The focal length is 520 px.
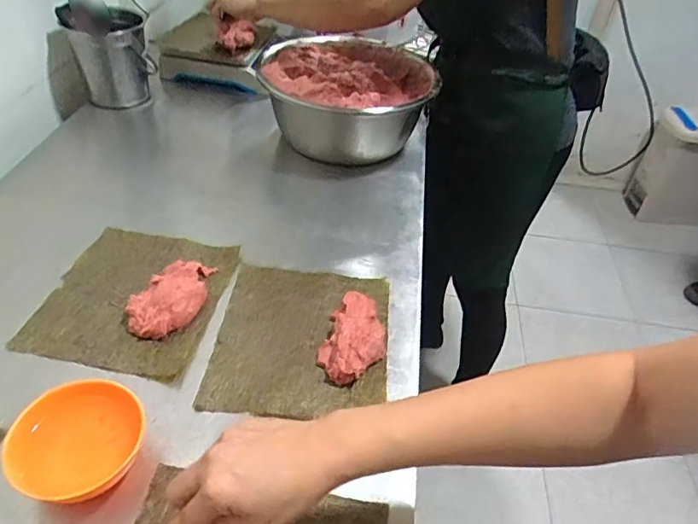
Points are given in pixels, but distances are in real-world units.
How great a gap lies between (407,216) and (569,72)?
1.346 ft

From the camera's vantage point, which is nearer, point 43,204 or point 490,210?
point 43,204

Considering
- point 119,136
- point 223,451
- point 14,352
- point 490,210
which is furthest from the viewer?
point 490,210

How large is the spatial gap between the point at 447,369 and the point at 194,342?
3.739ft

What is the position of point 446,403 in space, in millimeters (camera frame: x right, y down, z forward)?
(66, 95, 351)

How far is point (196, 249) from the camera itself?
669mm

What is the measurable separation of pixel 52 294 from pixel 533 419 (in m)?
0.530

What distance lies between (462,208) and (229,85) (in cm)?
55.2

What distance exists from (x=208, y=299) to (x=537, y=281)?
4.812ft

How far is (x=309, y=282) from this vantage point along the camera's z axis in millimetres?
647

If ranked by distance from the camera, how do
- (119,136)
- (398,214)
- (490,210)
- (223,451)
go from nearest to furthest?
(223,451)
(398,214)
(119,136)
(490,210)

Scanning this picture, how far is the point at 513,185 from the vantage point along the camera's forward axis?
3.470 ft

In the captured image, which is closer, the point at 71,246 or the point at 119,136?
the point at 71,246

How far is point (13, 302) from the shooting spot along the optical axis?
599 mm

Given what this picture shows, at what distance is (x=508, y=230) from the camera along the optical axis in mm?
1166

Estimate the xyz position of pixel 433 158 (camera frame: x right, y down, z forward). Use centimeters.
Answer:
(17.2, -21.2, 106.6)

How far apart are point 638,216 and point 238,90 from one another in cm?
188.9

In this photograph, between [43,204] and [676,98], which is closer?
[43,204]

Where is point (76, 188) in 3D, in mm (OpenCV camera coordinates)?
(-406, -110, 777)

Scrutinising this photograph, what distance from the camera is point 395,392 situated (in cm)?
54.9

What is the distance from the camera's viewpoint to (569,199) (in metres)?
2.189

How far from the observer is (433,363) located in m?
1.585

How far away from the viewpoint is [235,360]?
554mm
